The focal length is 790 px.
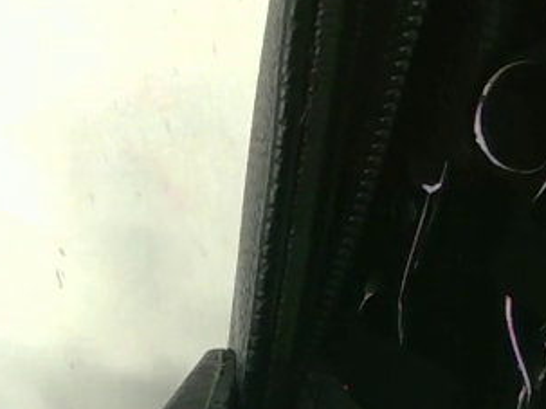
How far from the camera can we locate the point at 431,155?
0.160 meters

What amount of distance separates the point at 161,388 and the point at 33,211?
0.124 m

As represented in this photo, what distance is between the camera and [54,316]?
15.24 inches

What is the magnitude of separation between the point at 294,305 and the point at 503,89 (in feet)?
0.218

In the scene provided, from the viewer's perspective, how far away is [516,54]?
152 mm

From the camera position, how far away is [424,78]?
15.5 cm

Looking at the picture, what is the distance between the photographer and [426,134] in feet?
0.522

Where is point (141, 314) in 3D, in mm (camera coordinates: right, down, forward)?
(-53, 45, 316)

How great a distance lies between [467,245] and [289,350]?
2.32 inches

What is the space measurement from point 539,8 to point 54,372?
1.064 ft

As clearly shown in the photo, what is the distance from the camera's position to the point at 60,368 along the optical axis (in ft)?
1.292

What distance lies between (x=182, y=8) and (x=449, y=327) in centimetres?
14.6

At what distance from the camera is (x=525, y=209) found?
0.156 metres

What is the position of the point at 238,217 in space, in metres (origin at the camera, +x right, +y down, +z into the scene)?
(-0.011, 0.004, 0.253)

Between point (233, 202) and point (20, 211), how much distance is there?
186mm

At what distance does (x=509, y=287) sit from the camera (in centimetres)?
15.9

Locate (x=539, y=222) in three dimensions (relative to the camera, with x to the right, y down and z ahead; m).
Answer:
(0.053, 0.004, 0.155)

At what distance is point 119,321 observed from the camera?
333 mm
